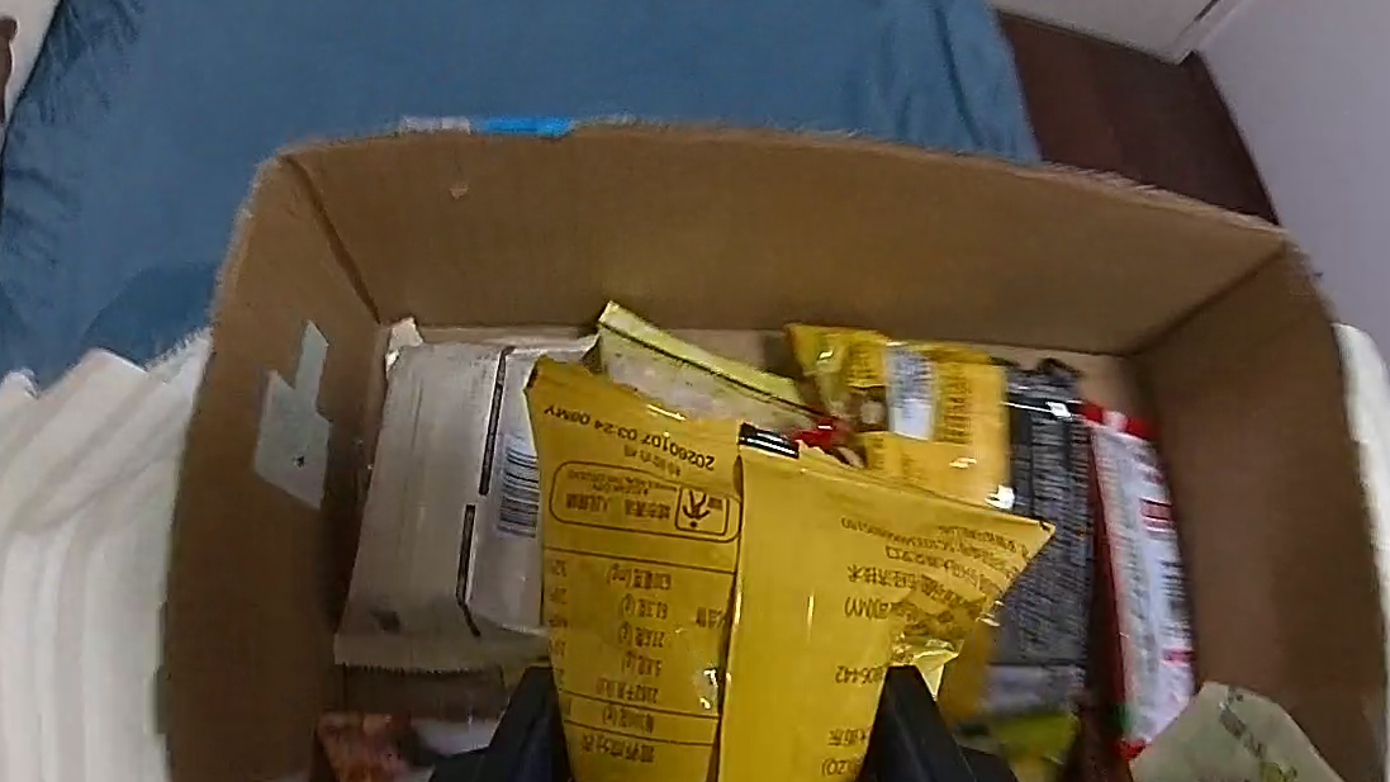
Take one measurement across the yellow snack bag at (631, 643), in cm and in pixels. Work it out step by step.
Real span: about 2.3 cm
Endpoints: (551, 644), (725, 643)
Span in pixels = sqrt((725 - 551)^2 + (644 - 643)^2) = 174 px
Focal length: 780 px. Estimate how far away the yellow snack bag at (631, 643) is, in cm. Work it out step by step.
Depth = focal length * real span / span in pixels = 780 * 2.3 / 174 = 10.3 cm
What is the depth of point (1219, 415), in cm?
25.3
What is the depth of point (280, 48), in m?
0.652
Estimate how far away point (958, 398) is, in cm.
23.9
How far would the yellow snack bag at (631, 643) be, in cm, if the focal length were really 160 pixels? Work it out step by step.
Depth = focal length * real span / span in pixels = 160 * 2.3 / 174 = 2.1 cm
